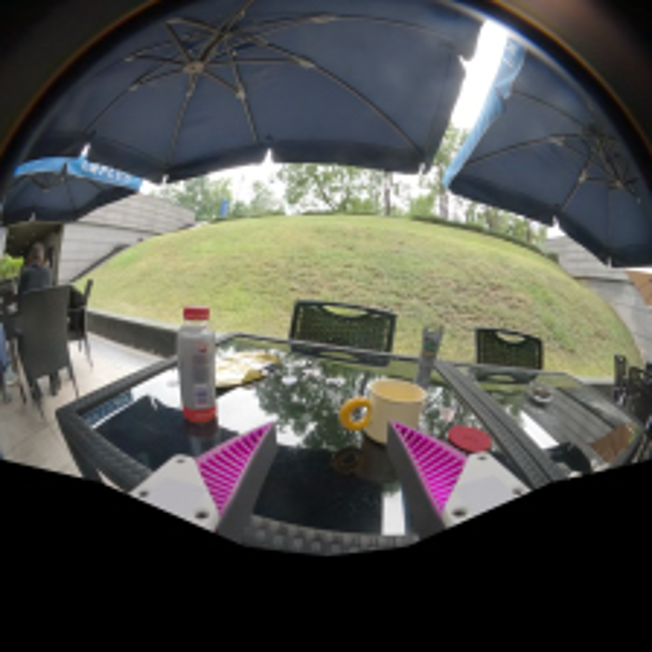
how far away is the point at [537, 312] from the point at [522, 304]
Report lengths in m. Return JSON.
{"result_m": 0.4}
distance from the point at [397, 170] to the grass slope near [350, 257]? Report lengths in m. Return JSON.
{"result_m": 2.7}
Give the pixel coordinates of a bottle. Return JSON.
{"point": [199, 368]}
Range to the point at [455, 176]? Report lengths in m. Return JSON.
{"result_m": 1.4}
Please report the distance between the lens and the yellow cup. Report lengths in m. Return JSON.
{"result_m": 0.3}
